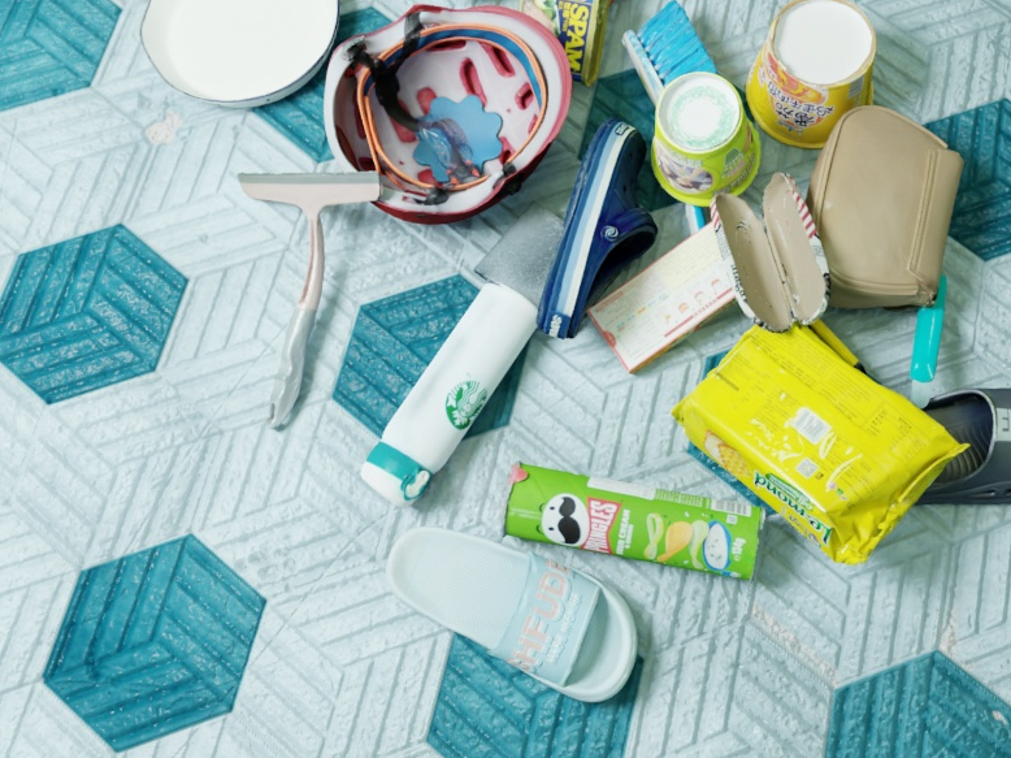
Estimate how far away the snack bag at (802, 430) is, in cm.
109.4
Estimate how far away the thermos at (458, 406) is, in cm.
112.8
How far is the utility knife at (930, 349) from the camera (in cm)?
116.4
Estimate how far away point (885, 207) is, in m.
1.143
